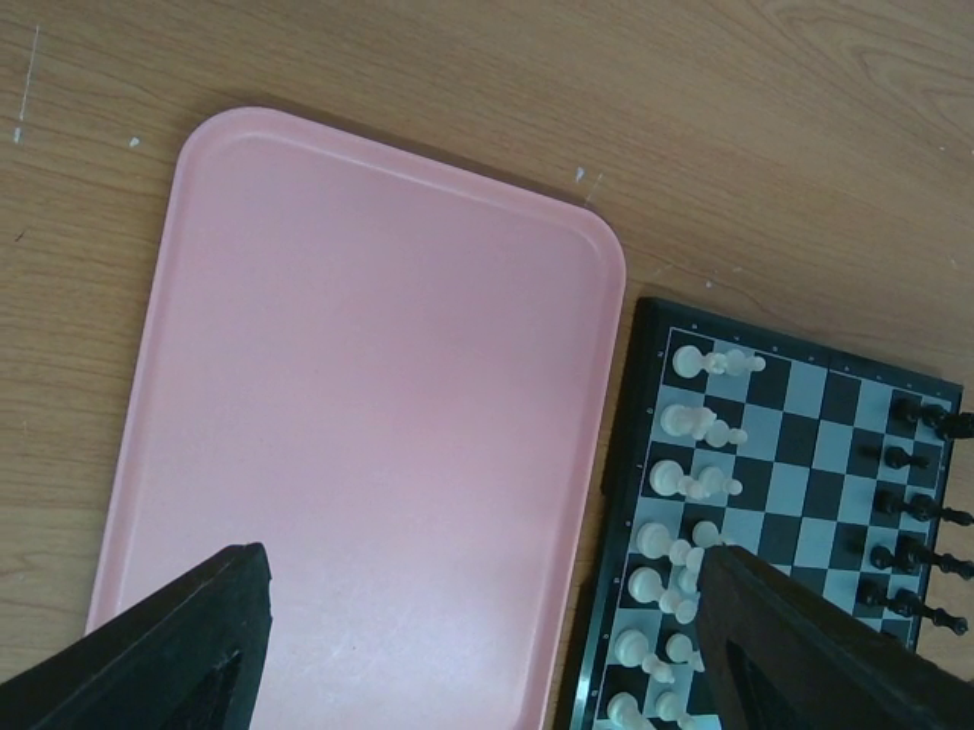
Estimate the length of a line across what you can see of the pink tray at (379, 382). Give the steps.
Real size: about 22.3 cm
Edge pixels: (131, 394), (588, 484)
Size in the image = sqrt((588 - 131)^2 + (484 - 394)^2) = 466 px
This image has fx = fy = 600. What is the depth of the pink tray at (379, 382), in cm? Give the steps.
Depth = focal length * real size / size in the image = 600 * 22.3 / 466 = 28.7 cm
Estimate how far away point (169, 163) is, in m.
0.250
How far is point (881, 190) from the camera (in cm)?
41.1
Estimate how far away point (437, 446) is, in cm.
29.8
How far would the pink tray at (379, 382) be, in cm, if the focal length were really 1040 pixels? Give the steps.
Depth = focal length * real size / size in the image = 1040 * 22.3 / 466 = 49.8 cm
